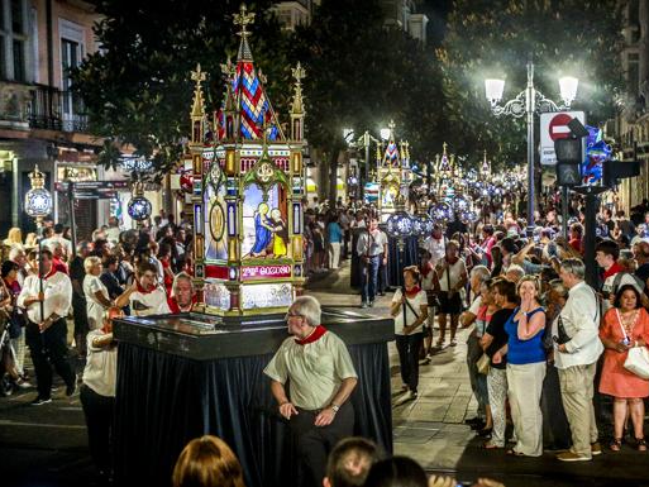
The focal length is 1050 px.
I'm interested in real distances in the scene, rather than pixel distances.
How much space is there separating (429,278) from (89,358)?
768 centimetres

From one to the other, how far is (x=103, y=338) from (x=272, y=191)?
6.40 feet

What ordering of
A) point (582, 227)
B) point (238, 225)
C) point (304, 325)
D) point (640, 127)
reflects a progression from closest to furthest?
1. point (304, 325)
2. point (238, 225)
3. point (582, 227)
4. point (640, 127)

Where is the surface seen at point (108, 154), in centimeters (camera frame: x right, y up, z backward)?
(-508, 208, -2483)

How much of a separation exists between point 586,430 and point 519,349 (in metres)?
0.94

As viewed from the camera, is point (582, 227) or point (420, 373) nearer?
point (420, 373)

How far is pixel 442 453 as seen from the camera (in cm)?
984

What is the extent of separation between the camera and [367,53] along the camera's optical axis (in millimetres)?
45373

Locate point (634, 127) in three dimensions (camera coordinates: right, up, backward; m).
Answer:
(16.87, 6.34, -56.83)

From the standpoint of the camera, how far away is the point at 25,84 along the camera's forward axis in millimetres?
25381

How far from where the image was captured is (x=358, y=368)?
28.5 ft

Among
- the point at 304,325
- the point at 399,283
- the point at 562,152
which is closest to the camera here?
the point at 304,325

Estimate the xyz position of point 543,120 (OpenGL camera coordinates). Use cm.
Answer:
(391, 219, -1867)

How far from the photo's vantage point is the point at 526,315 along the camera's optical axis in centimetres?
939

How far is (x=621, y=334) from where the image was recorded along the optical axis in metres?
9.67

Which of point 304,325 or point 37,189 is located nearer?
point 304,325

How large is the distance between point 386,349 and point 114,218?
1766 cm

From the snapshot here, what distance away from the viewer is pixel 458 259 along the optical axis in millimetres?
16217

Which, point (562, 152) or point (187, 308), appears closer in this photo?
point (187, 308)

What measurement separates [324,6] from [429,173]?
9085 mm

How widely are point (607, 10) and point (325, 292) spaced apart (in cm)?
2021

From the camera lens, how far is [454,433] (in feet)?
34.9

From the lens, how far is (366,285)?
21485 millimetres
